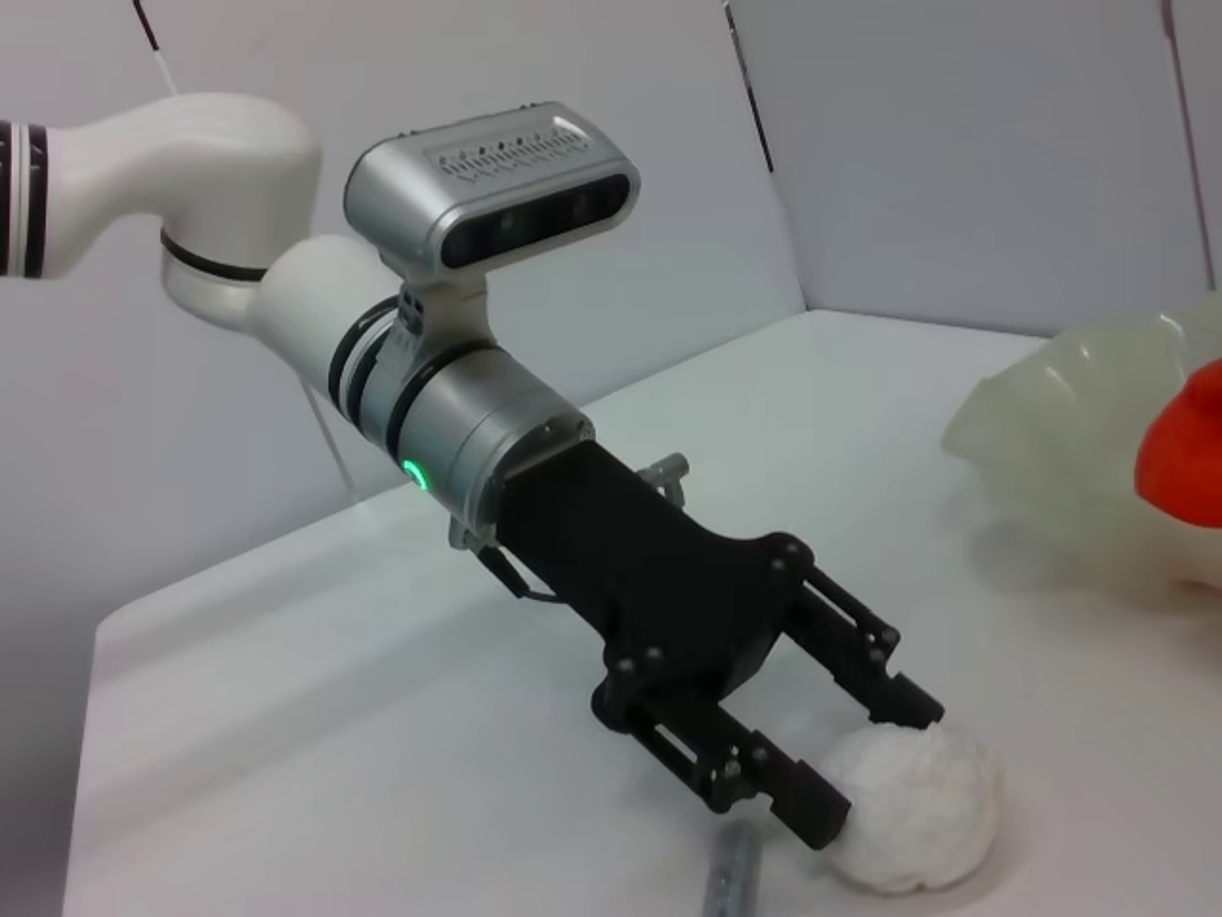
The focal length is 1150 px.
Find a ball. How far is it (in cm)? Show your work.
Pixel: (923, 788)
Endpoints: (852, 809), (1001, 809)
Apparent size = 1001 - 852 = 149 px
Real size ≈ 4.3 cm
Distance from the camera = focal length * real size / apparent size = 1150 * 4.3 / 149 = 33.2 cm
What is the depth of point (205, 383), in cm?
82.0
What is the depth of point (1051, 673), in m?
0.403
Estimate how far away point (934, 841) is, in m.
0.328
